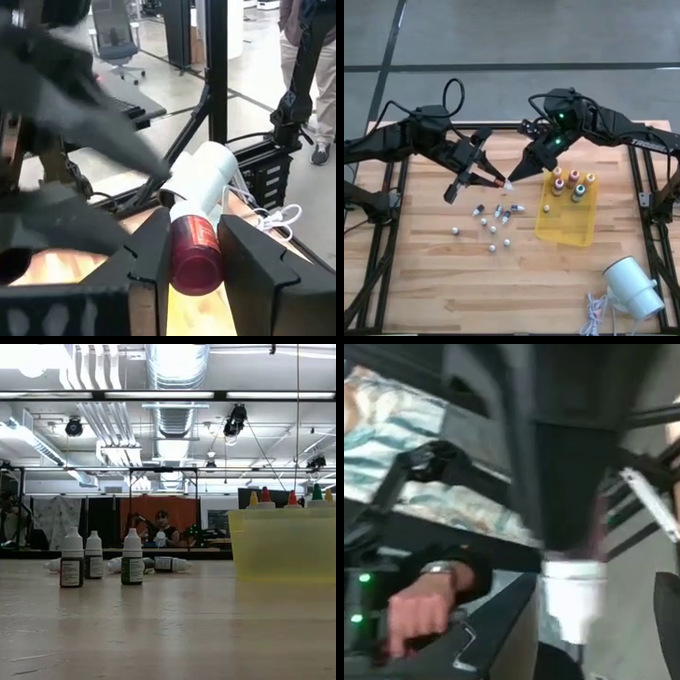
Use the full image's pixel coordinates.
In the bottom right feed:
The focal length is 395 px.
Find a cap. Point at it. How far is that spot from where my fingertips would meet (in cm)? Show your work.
Where the fingertips would meet: pixel (604, 592), depth: about 10.9 cm
Cap: pixel (571, 595), depth: about 11.2 cm
Ahead = object depth - fingertip depth = 11.2 - 10.9 = 0.3 cm
Right of the fingertips: about -0.9 cm
Down from the fingertips: about 0.1 cm
Total distance = sqrt(ahead^2 + right^2 + down^2) = sqrt(0.3^2 + (-0.9)^2 + 0.1^2) = 1.0 cm
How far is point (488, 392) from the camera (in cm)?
13.3
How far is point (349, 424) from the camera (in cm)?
264.4
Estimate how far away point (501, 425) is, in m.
0.129
